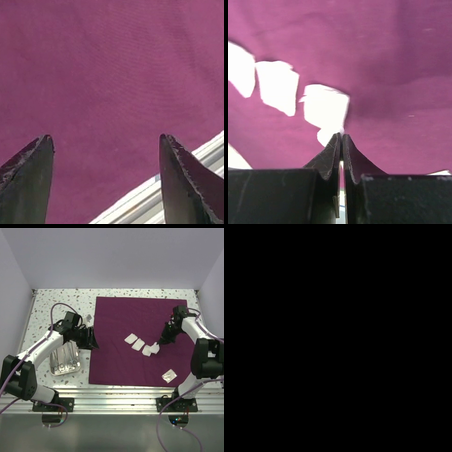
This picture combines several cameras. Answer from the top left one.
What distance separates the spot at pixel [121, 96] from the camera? From the viewpoint of this photo, the spot at pixel [121, 96] is 28.9 centimetres away.
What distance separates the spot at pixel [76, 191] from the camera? From the viewpoint of this photo, the spot at pixel [76, 191] is 30.4 centimetres away.
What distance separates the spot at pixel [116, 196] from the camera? From the viewpoint of this photo, the spot at pixel [116, 196] is 33.0 centimetres away.
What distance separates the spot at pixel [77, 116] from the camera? From the viewpoint of this photo, the spot at pixel [77, 116] is 27.5 centimetres away.
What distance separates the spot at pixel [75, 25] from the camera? From the viewpoint of this photo, the spot at pixel [75, 25] is 24.3 centimetres away.
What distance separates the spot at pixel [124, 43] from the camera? From the viewpoint of this photo, the spot at pixel [124, 43] is 27.0 centimetres away.
